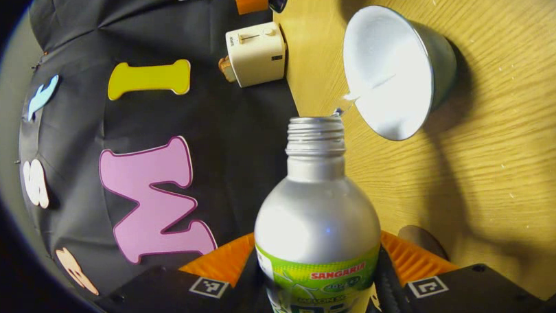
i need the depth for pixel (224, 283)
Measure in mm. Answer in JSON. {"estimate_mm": 73}
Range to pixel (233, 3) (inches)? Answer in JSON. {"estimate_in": 20.8}
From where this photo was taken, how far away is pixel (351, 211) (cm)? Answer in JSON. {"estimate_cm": 8.3}
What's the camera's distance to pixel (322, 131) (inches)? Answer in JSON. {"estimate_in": 3.4}
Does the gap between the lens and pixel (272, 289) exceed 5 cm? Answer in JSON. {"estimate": true}
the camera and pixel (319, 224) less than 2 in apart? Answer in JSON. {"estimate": false}
